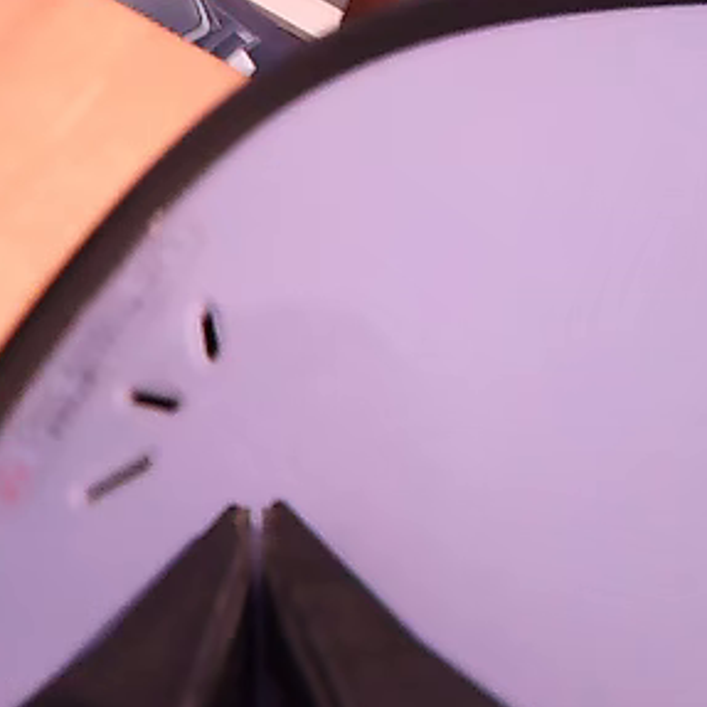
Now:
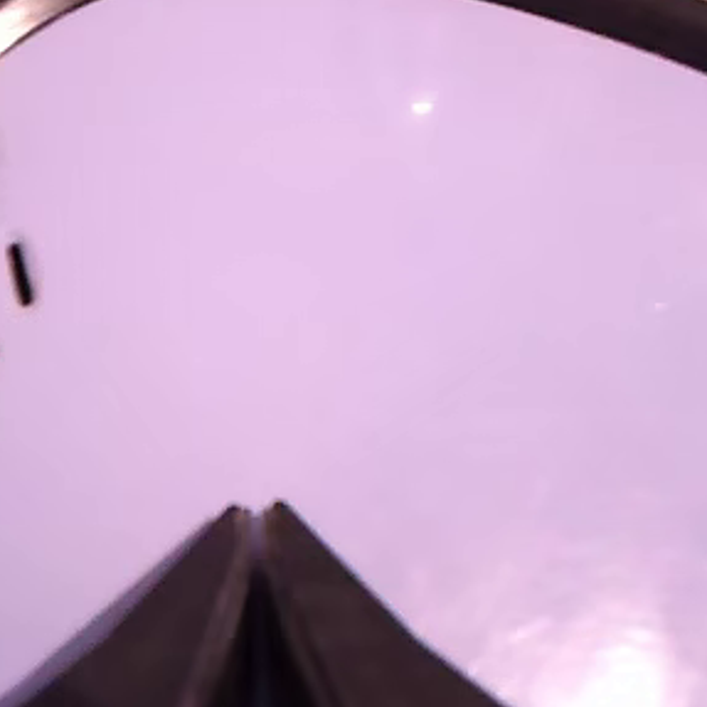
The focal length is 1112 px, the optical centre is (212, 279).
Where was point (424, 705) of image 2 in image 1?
on the gripper
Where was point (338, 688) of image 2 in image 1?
on the gripper
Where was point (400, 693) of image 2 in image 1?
on the gripper
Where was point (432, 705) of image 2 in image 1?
on the gripper
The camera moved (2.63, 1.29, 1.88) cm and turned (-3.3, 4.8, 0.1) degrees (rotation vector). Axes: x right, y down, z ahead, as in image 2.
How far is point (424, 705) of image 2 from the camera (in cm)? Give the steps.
Match in image 1: it moves with the camera, so can't triangulate
Depth ≈ 8.5 cm
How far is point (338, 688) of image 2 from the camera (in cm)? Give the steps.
Match in image 1: it moves with the camera, so can't triangulate
Depth ≈ 8.8 cm
